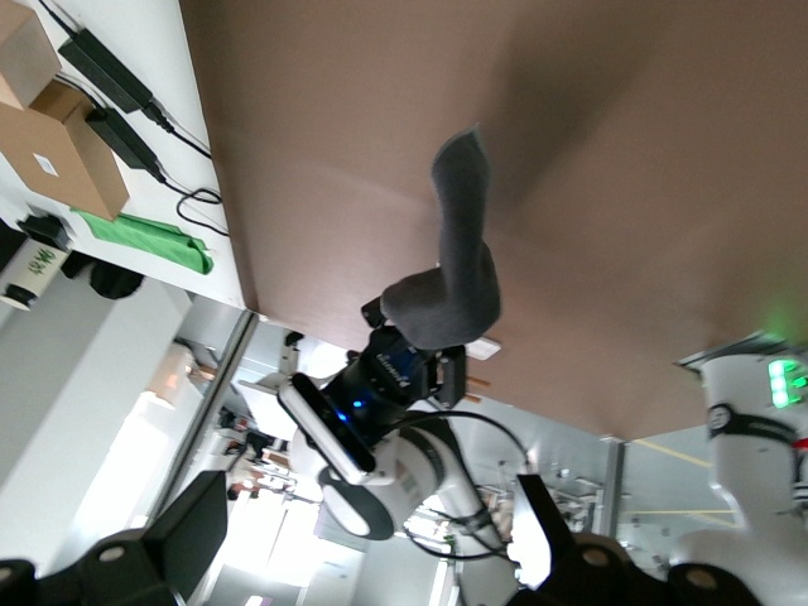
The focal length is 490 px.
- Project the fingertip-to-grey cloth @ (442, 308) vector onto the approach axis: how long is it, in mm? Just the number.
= 283
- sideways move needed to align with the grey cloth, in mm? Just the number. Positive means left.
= -45
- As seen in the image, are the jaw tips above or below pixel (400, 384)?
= below
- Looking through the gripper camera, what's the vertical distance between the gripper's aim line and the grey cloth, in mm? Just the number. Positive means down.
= -24
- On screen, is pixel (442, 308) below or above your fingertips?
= above
